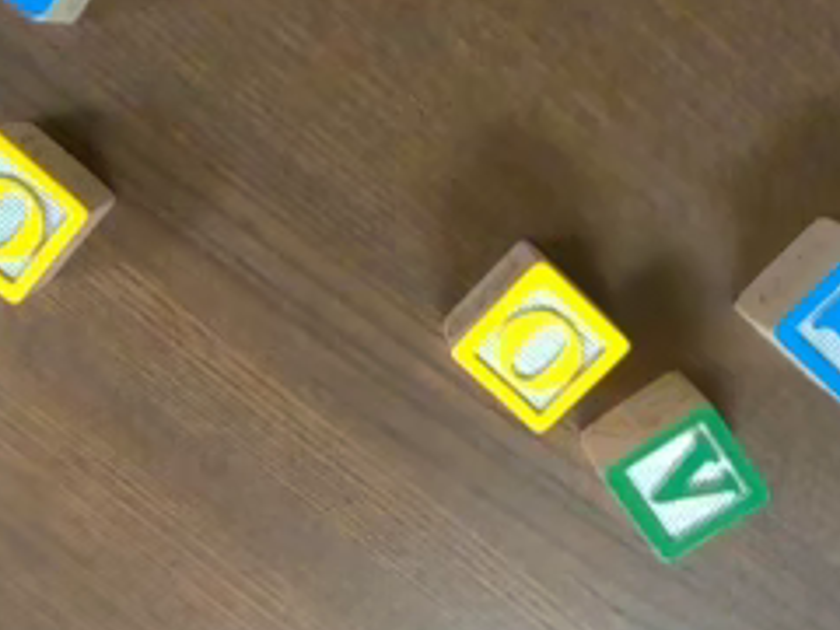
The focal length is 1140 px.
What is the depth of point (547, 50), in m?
0.273
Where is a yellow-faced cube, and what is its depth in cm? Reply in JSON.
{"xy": [15, 208], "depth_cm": 26.3}
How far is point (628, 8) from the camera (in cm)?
26.8
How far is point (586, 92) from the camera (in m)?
0.275
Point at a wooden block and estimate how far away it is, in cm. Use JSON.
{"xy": [537, 344], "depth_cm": 26.3}
